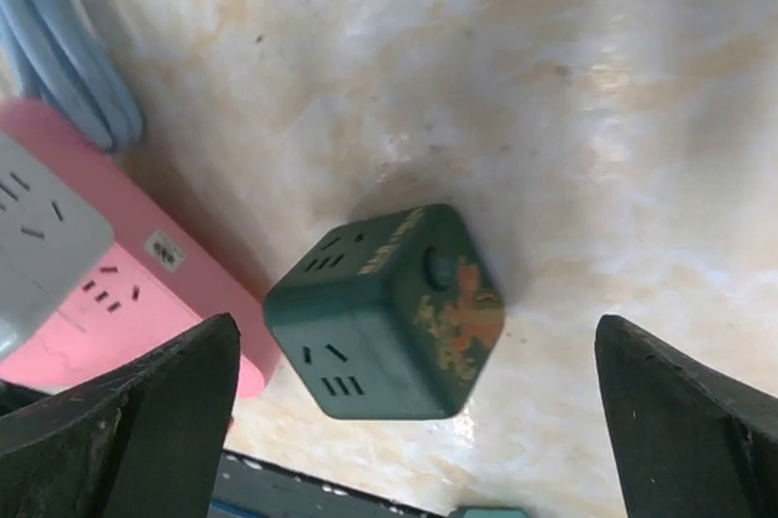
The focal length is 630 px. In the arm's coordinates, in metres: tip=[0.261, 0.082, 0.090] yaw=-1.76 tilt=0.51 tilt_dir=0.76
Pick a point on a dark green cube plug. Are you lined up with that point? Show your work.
Dark green cube plug: at (386, 303)
Where the gripper would land: (520, 183)
Offset right in the image ~ -0.022 m
Offset up in the image ~ -0.018 m
Image right, in the arm's axes = (cos(yaw), sin(yaw)) = (cos(-1.76), sin(-1.76)) = (-0.188, -0.982)
Image up, in the arm's axes = (-sin(yaw), cos(yaw)) = (0.982, -0.188)
Move = offset right * image right + offset up * image up = -0.022 * (-0.188, -0.982) + (-0.018) * (0.982, -0.188) = (-0.014, 0.025) m
New position = tip + move = (0.261, 0.082) + (-0.014, 0.025) = (0.247, 0.107) m
Length of the move = sqrt((-0.014)**2 + 0.025**2) = 0.029 m
Lined up (within 0.02 m)? 0.029 >= 0.02, so no
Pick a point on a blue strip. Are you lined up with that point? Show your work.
Blue strip: at (224, 508)
Where the gripper would land: (520, 183)
Offset right in the image ~ -0.199 m
Offset up in the image ~ -0.316 m
Image right, in the arm's axes = (cos(yaw), sin(yaw)) = (cos(-1.76), sin(-1.76)) = (-0.188, -0.982)
Image up, in the arm's axes = (-sin(yaw), cos(yaw)) = (0.982, -0.188)
Move = offset right * image right + offset up * image up = -0.199 * (-0.188, -0.982) + (-0.316) * (0.982, -0.188) = (-0.273, 0.255) m
New position = tip + move = (0.261, 0.082) + (-0.273, 0.255) = (-0.012, 0.337) m
Length of the move = sqrt((-0.273)**2 + 0.255**2) = 0.374 m
Lined up (within 0.02 m)? 0.374 >= 0.02, so no
